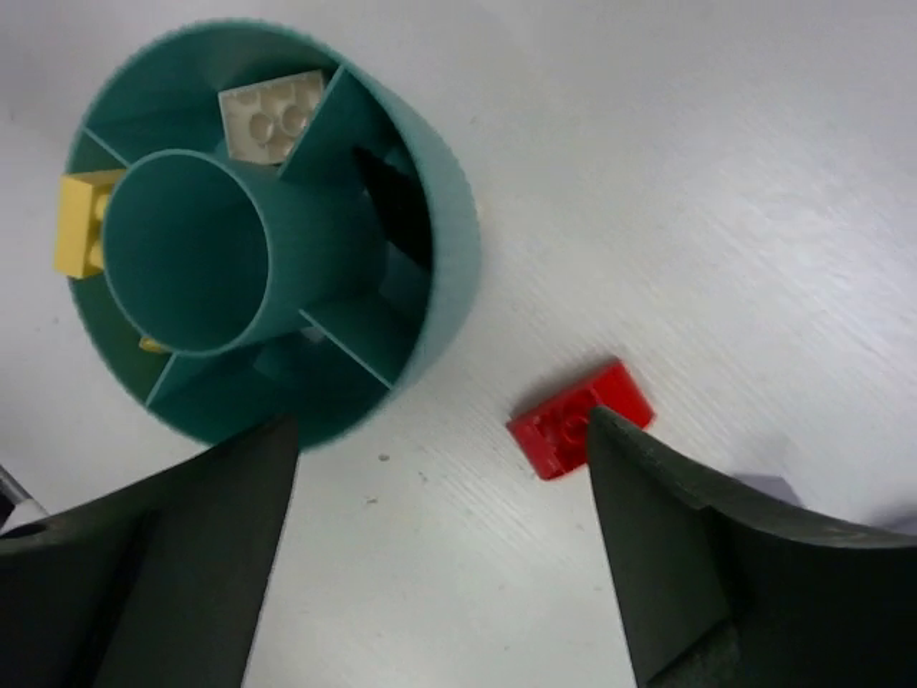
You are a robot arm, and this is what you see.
As the image shows it, is the red lego at column 549, row 433 left or right of the white lego at column 265, row 115?
right
In the displayed image, does the white lego at column 265, row 115 lie down or up relative to the red lego at column 549, row 433?
up
